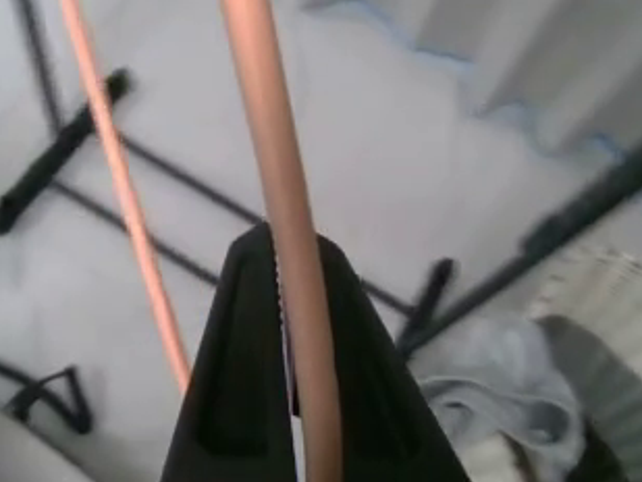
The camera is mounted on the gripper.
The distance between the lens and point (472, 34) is 56.5 in.
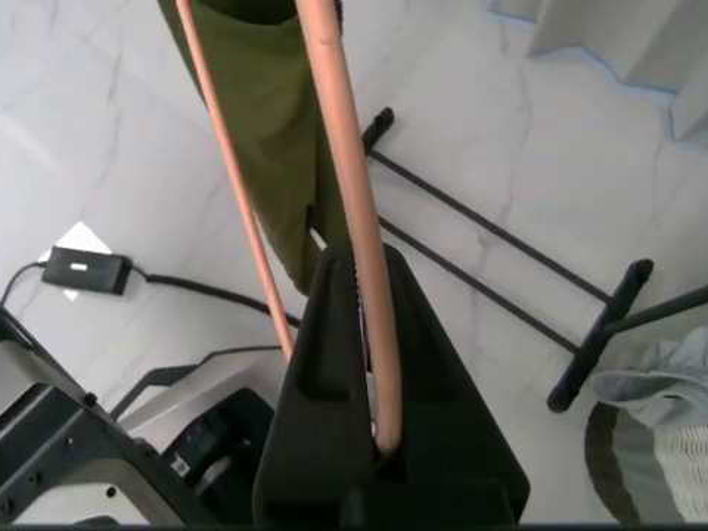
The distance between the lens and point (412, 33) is 54.9 in.
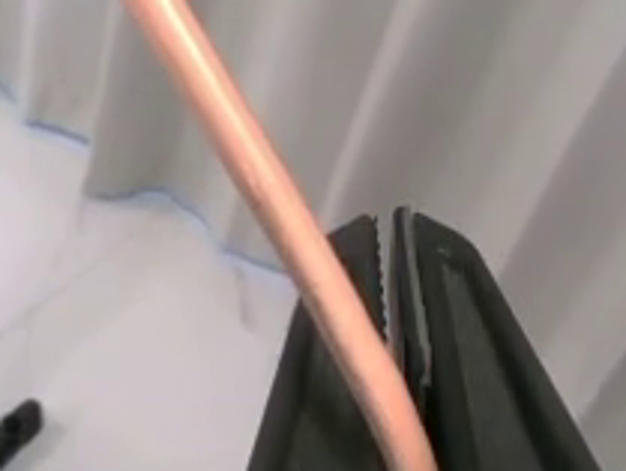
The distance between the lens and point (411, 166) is 53.6 in.
